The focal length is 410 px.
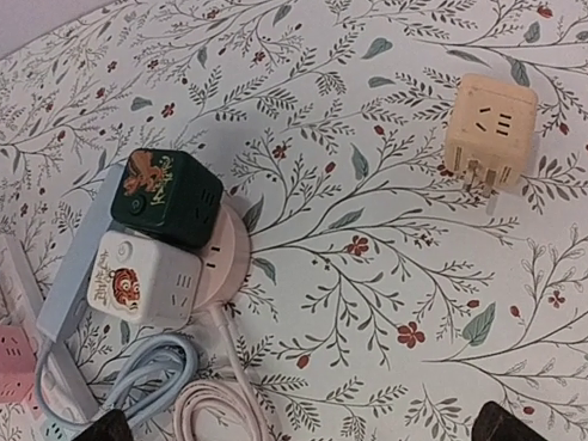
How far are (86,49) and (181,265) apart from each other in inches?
16.32

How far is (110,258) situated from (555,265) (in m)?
0.310

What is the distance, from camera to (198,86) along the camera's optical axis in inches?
15.56

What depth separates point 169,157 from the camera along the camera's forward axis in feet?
0.870

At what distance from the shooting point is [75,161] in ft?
1.397

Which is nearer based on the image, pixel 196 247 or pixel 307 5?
pixel 196 247

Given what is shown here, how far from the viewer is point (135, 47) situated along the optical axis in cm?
45.5

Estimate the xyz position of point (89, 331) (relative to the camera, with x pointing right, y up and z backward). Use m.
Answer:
(-0.200, -0.108, -0.353)

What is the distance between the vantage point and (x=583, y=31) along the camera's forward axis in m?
0.286

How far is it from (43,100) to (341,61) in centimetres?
42.7

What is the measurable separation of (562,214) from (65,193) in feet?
1.602

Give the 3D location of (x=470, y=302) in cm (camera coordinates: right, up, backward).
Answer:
(12.2, -5.7, -26.2)

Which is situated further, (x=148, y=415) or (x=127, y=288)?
(x=148, y=415)

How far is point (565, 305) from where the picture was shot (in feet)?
0.783

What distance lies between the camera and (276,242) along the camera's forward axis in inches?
12.58

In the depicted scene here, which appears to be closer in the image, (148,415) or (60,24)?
(148,415)

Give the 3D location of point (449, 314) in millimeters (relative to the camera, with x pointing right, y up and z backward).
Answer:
(108, -65, -264)

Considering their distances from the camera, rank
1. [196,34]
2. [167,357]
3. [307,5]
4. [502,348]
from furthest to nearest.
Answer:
[196,34]
[307,5]
[167,357]
[502,348]

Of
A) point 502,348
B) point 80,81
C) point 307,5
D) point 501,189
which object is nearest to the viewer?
point 502,348

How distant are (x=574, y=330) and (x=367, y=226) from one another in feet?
0.567

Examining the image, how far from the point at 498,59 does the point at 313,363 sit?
0.968ft

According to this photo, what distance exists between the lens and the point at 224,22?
416mm

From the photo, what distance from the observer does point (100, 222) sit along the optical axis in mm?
326
